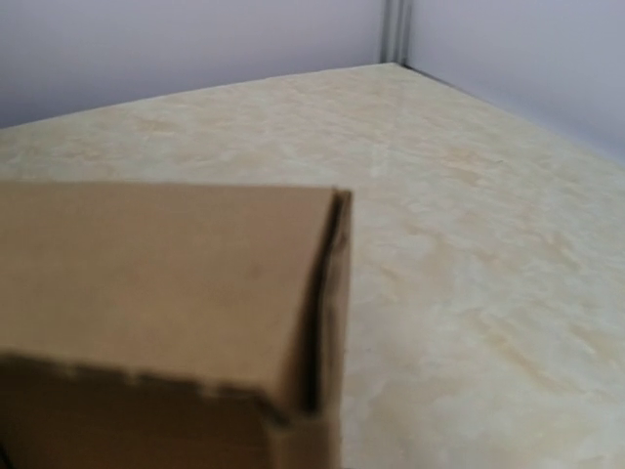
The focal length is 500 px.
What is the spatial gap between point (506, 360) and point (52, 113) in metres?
0.562

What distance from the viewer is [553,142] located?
51.3 cm

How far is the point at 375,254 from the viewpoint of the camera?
0.331 metres

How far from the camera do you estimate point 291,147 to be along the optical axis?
46.8cm

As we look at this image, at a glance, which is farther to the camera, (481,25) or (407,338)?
(481,25)

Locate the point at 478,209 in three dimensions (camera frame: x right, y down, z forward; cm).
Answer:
(13.6, -2.0, 38.4)

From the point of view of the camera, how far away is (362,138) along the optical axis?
492 mm

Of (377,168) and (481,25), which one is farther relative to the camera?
(481,25)

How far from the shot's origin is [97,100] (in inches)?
22.93

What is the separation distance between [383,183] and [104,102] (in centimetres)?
38.5

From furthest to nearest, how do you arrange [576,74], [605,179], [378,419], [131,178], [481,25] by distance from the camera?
[481,25] → [576,74] → [605,179] → [131,178] → [378,419]

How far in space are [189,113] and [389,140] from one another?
0.718ft

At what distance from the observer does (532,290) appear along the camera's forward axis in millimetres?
303

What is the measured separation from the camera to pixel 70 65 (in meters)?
0.546

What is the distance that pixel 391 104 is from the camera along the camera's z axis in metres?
0.583

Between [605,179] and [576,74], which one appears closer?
[605,179]

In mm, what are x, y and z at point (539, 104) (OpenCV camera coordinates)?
(291, -164, 580)

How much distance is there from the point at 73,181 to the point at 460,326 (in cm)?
32.9

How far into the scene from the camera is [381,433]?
0.216 meters

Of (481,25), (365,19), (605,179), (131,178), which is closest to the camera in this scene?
(131,178)

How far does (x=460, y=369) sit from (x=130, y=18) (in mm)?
538

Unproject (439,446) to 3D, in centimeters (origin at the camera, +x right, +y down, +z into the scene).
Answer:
(6.0, 9.5, 21.0)

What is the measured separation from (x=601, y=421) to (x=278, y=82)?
21.31 inches
